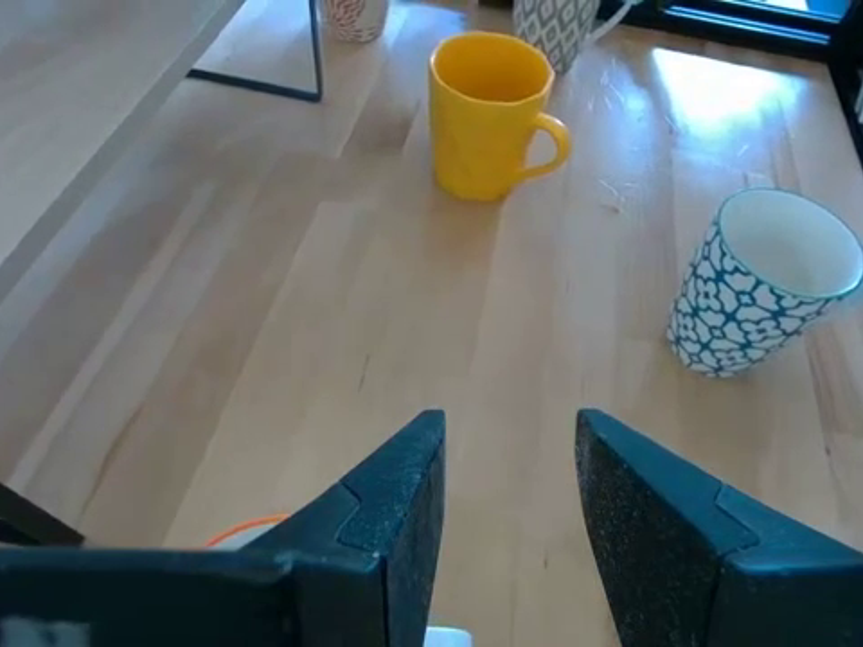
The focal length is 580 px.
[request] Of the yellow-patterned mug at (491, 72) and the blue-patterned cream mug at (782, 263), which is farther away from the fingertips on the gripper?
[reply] the yellow-patterned mug
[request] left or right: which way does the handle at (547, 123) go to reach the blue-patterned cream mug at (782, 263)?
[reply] right
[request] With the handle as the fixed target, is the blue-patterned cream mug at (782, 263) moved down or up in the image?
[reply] up
